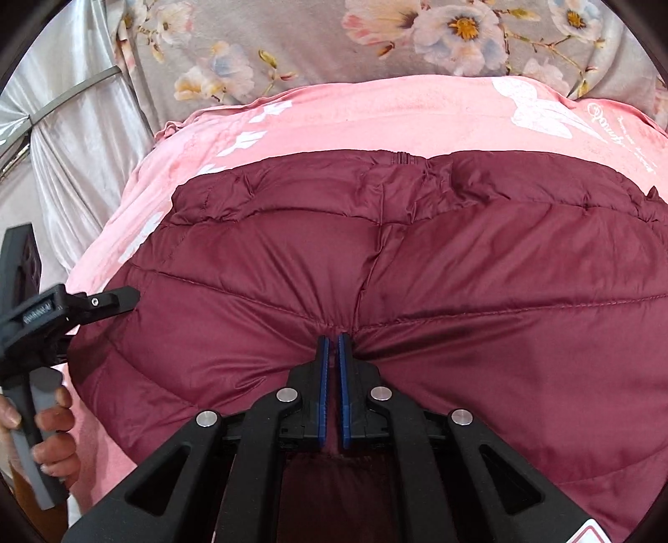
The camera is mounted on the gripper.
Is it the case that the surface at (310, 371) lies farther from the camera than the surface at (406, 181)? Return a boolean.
False
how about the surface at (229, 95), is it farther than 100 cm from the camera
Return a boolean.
False
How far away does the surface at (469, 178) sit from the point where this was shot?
~13.5 cm.
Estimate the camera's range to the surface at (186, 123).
~62.1 cm.
